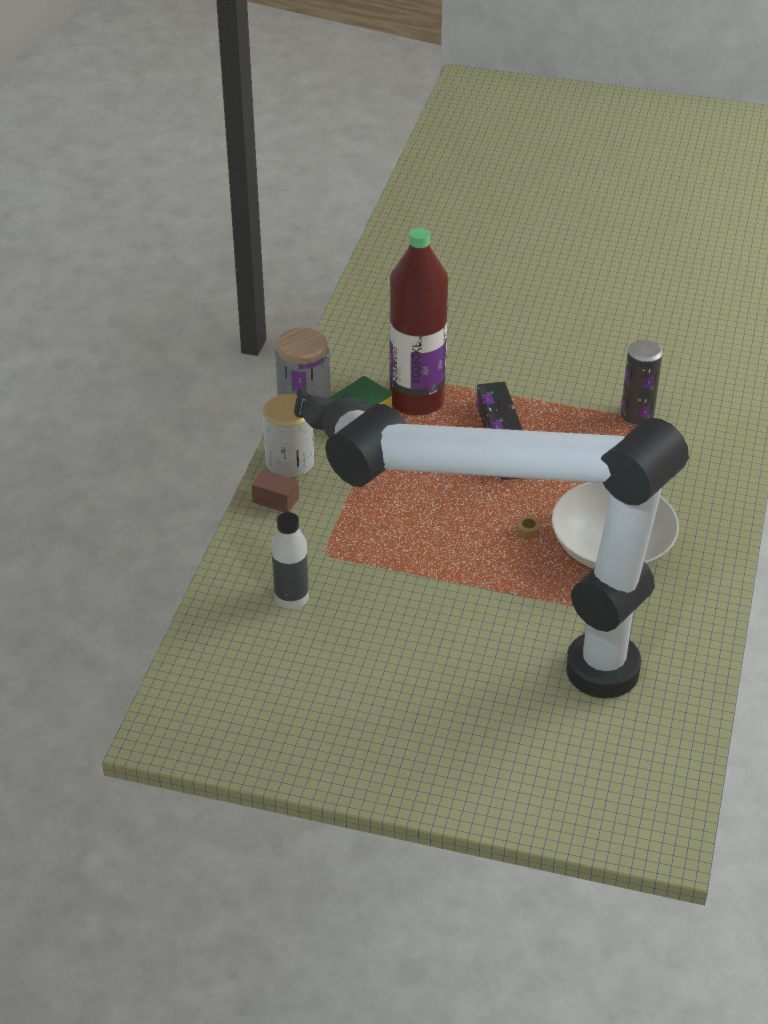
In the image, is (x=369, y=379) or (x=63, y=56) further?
(x=63, y=56)

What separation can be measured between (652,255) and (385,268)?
1.552 feet

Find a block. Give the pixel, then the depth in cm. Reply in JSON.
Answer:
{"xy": [275, 491], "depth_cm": 253.1}

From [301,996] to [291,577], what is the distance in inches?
33.44

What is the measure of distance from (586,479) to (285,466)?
66.1 centimetres

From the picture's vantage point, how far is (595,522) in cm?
252.6

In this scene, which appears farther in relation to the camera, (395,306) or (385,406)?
(395,306)

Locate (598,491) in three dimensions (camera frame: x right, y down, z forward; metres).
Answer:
(0.315, -0.030, 2.532)

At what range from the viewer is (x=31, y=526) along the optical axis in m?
3.665

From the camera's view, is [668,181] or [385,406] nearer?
[385,406]

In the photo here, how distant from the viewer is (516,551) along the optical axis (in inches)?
98.00

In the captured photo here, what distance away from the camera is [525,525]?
8.280 ft

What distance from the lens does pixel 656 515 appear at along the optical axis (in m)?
2.507

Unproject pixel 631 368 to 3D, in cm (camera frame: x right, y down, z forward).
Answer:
(37.8, -21.9, 262.8)

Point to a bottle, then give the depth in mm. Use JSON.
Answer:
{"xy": [418, 328], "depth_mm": 2600}

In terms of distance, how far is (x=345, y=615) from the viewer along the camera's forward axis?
94.32 inches

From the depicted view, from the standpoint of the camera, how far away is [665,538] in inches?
97.46

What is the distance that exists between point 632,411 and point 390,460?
683mm

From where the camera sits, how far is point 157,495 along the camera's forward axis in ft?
12.262
